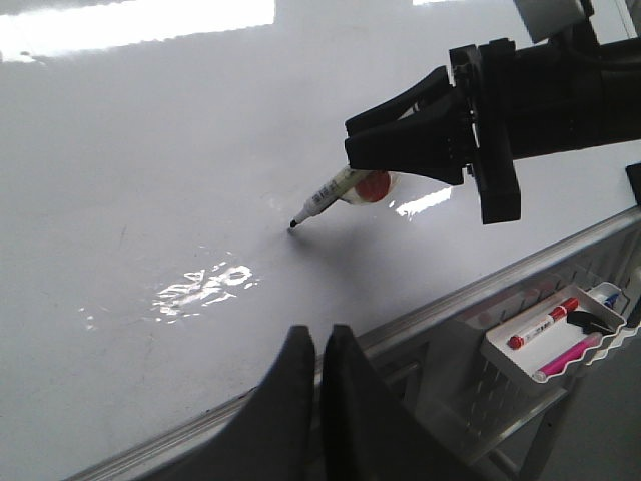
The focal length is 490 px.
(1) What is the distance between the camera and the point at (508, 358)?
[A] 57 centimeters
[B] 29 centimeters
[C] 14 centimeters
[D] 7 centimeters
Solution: A
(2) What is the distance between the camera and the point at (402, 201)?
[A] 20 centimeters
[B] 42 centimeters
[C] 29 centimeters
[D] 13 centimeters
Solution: B
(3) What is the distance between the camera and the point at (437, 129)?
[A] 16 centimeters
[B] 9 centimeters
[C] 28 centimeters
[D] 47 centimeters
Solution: C
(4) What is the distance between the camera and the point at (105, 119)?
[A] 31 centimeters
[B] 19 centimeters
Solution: A
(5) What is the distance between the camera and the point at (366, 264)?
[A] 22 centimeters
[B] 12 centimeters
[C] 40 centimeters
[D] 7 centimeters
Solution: C
